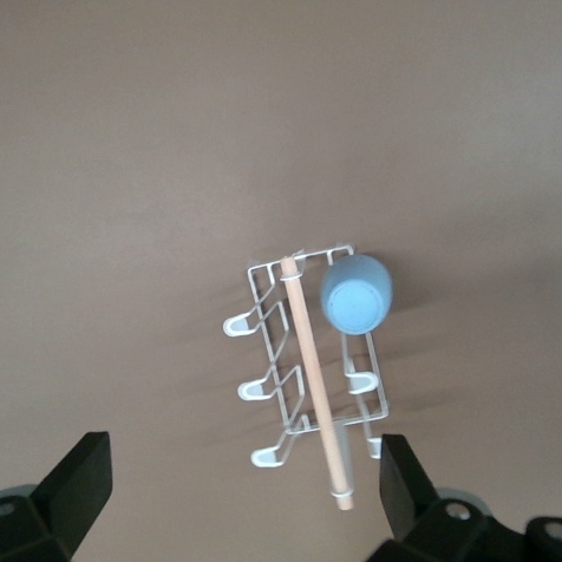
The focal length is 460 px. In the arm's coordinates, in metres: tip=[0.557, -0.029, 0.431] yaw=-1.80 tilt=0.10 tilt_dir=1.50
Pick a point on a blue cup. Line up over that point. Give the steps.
Blue cup: pixel (355, 292)
Spot straight below the gripper: (292, 326)
Gap right in the image: about 0.059 m
Gap up in the image: about 0.029 m
Image right, in the arm's axes = (cos(yaw), sin(yaw)) = (cos(-1.80), sin(-1.80)) = (-0.227, -0.974)
Image up, in the arm's axes = (-sin(yaw), cos(yaw)) = (0.974, -0.227)
Move = gap right * image right + gap up * image up = 0.059 * (-0.227, -0.974) + 0.029 * (0.974, -0.227) = (0.015, -0.064) m
Target = tip + move = (0.557, -0.029) + (0.015, -0.064) = (0.572, -0.093) m
Length of the move = sqrt(0.015^2 + (-0.064)^2) = 0.066 m
Lined up to begin with (within 0.02 m)? 0.066 >= 0.02, so no
